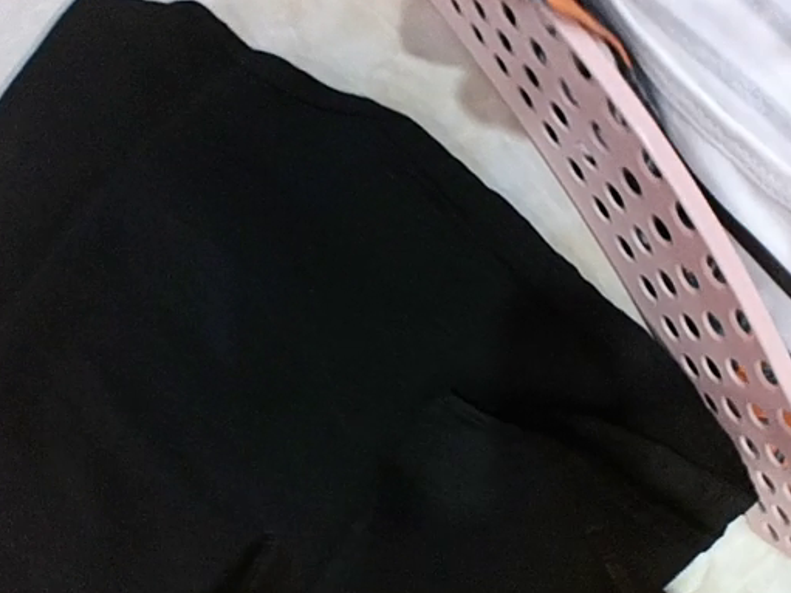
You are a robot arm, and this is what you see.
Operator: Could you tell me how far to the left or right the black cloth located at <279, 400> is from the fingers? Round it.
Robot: 5 centimeters to the left
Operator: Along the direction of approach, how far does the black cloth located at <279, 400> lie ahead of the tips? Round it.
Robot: 8 centimeters
